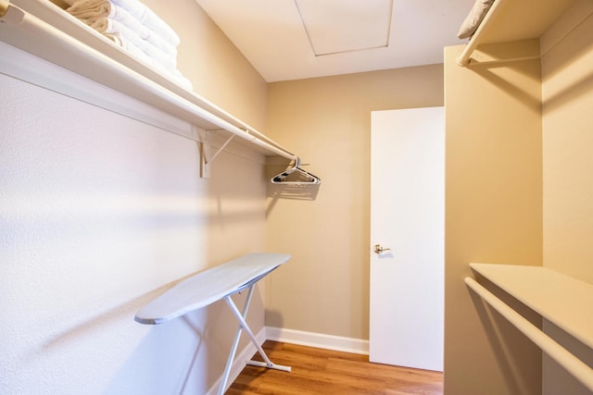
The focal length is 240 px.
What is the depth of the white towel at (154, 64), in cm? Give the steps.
Endpoints: (108, 33), (193, 89)
Actual size ≈ 36.5 cm
Size in pixels = √((193 - 108)² + (89 - 33)²) = 102 px
Depth = focal length × actual size / size in pixels = 240 × 36.5 / 102 = 85.9 cm
